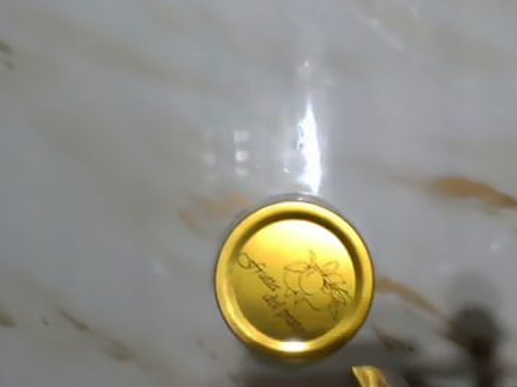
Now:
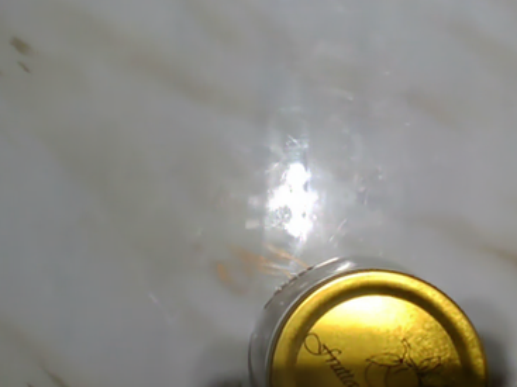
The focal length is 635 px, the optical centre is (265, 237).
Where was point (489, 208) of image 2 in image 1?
[399, 146]
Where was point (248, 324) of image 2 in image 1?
[212, 257]
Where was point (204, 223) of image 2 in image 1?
[169, 179]
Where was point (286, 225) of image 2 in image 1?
[235, 175]
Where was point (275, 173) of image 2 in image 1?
[223, 134]
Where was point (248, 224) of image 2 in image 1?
[205, 177]
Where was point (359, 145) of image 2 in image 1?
[289, 104]
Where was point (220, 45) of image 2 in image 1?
[168, 31]
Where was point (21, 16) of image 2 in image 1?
[2, 22]
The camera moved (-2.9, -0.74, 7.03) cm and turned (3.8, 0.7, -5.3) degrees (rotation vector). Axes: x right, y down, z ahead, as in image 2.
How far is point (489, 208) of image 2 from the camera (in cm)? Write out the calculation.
Match in image 1: (399, 146)
Lens distortion: small
Corrected for the turn = (399, 146) rotated by (-3.8, -0.7, 5.3) degrees = (396, 201)
Parallax in x = 396 - 489 = -93 px
Pixels from centre = 396 - 265 = 131 px
Depth = (focal length * move right - pixels from centre * move ahead) / parallax = (635 * (-2.9) - 131 * 7.03) / (-93) = (-1841.5 - 920.93) / (-93) = -2762.43 / (-93) = 29.7 cm
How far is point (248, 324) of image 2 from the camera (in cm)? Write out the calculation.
Match in image 1: (212, 257)
Lens distortion: small
Corrected for the turn = (212, 257) rotated by (-3.8, -0.7, 5.3) degrees = (200, 294)
Parallax in x = 200 - 248 = -48 px
Pixels from centre = 200 - 265 = -65 px
Depth = (focal length * move right - pixels from centre * move ahead) / parallax = (635 * (-2.9) - (-65) * 7.03) / (-48) = (-1841.5 - (-456.95)) / (-48) = -1384.55 / (-48) = 28.8 cm
